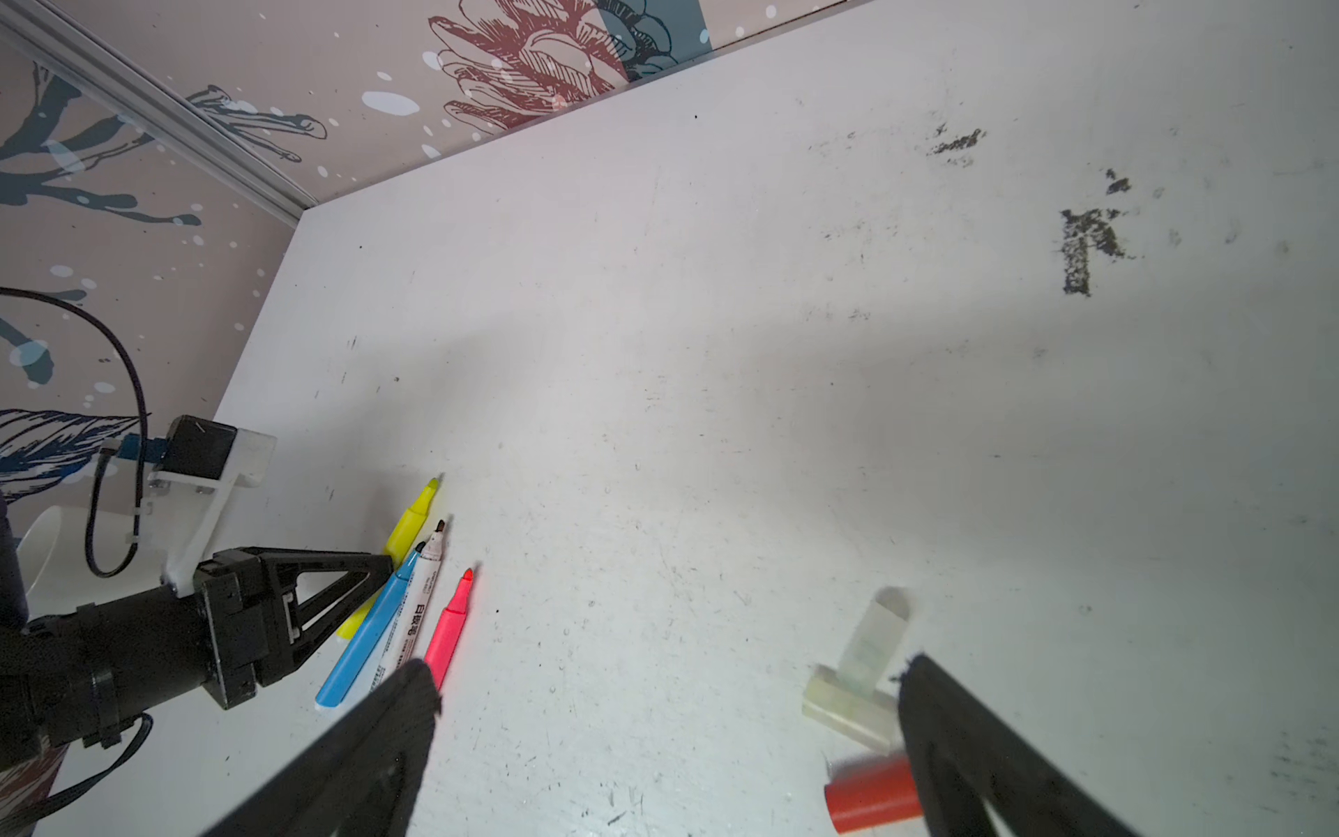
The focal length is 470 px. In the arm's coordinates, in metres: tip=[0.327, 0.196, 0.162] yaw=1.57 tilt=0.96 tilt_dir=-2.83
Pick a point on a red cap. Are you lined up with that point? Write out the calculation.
Red cap: pixel (872, 794)
Going straight down, the gripper lands at: (797, 662)
Error right in the image ≈ 0.026 m
Error up in the image ≈ -0.043 m
Image right, in the arm's axes = (cos(yaw), sin(yaw)) = (cos(1.57), sin(1.57)) = (0.001, 1.000)
Image up, in the arm's axes = (-sin(yaw), cos(yaw)) = (-1.000, 0.001)
Move = error right × image right + error up × image up = 0.026 × (0.001, 1.000) + (-0.043) × (-1.000, 0.001) = (0.043, 0.026) m
Target = tip + move = (0.327, 0.196) + (0.043, 0.026) = (0.370, 0.222) m
Length of the move = √(0.043² + 0.026²) = 0.050 m
Lined up (within 0.02 m)? 0.050 ≥ 0.02, so no
